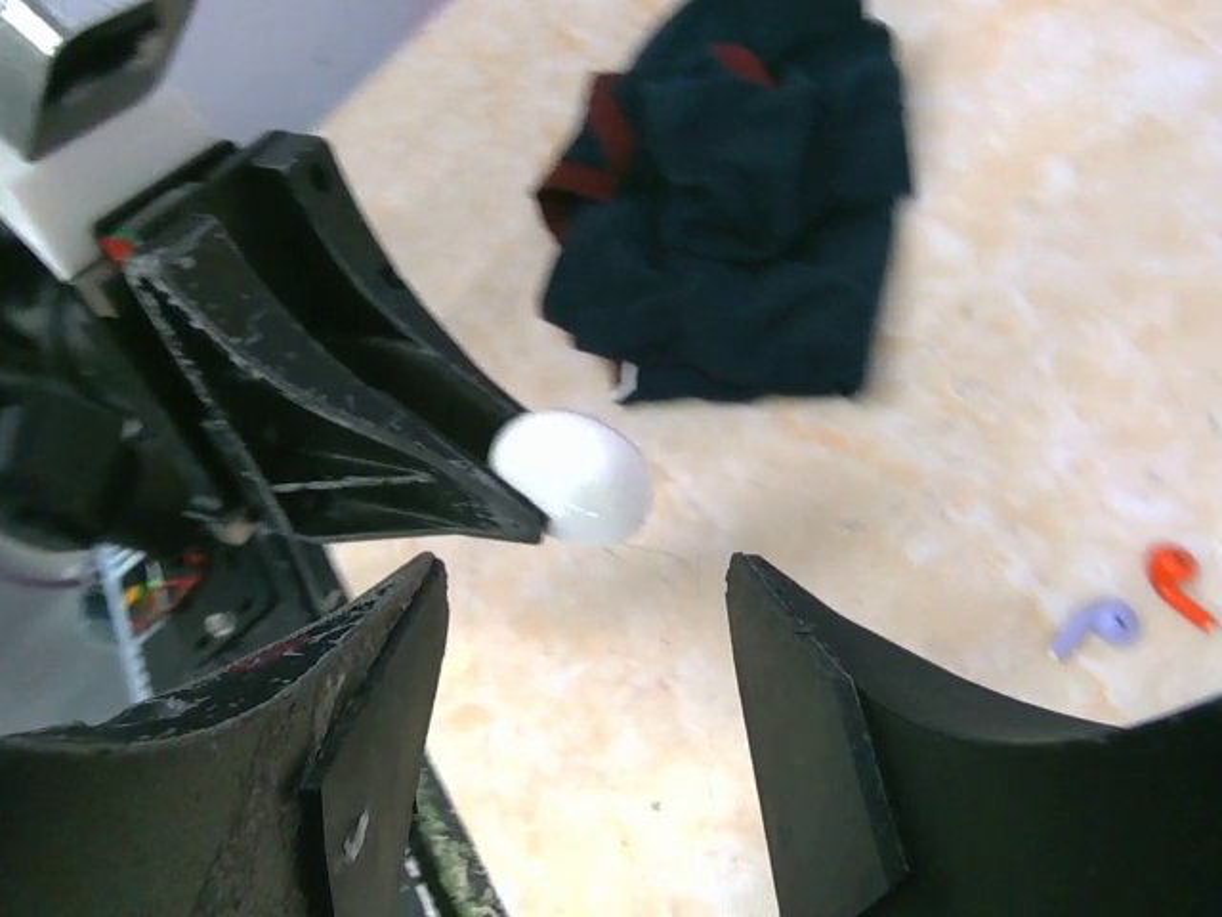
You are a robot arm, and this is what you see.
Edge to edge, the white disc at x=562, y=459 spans 3.1 centimetres.
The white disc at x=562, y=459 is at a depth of 20.8 centimetres.
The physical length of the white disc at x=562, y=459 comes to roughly 4.6 centimetres.
